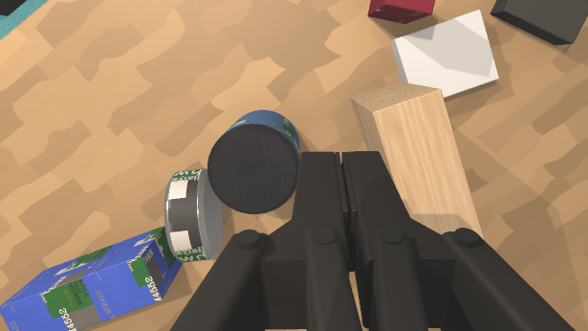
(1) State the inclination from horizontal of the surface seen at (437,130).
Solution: 0 degrees
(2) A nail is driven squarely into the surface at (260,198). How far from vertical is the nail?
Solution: 0 degrees
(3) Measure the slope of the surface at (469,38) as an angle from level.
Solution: 0 degrees
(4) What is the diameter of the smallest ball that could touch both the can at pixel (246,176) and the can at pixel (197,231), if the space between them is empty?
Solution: 16 mm
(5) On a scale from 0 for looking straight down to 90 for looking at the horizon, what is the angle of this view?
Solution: 13 degrees
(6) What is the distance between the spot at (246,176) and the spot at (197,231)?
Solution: 76 mm
